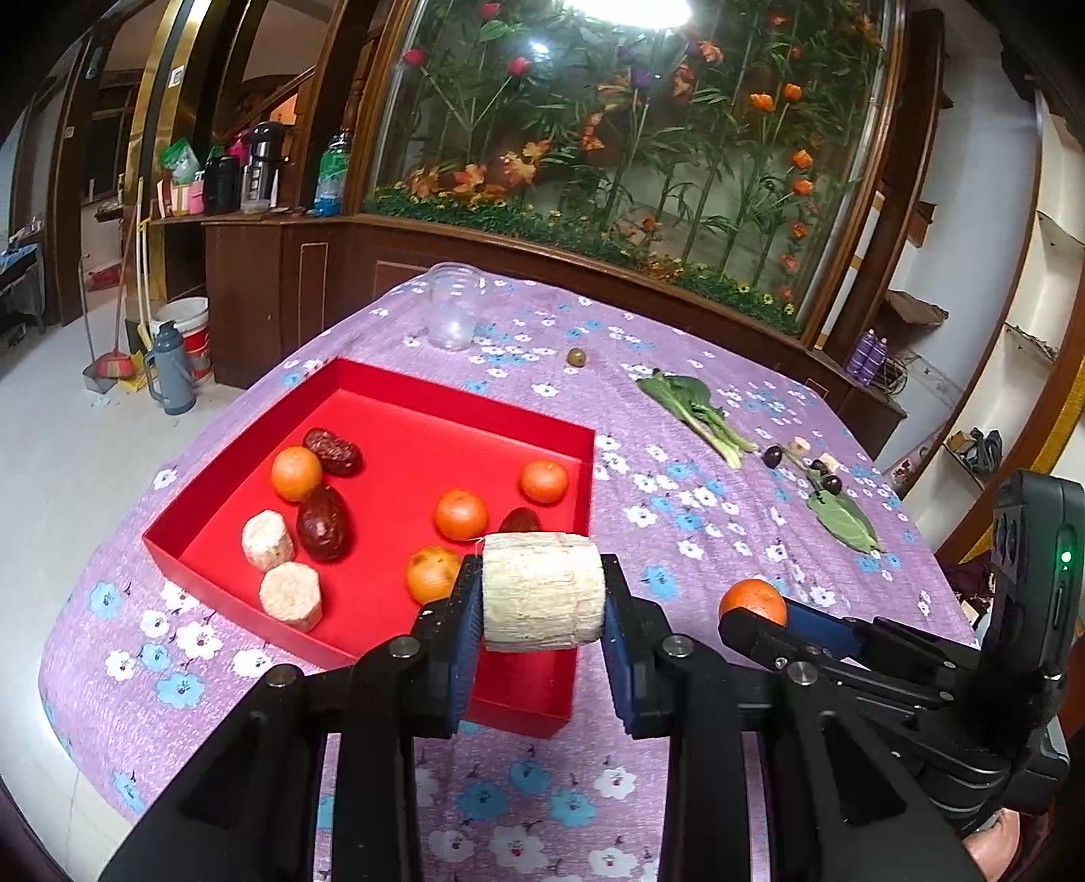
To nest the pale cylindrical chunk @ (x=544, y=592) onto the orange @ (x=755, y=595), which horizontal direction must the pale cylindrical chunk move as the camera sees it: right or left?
right
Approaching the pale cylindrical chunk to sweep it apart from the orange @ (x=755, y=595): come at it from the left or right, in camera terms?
right
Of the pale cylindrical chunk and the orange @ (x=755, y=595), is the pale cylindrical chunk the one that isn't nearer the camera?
no
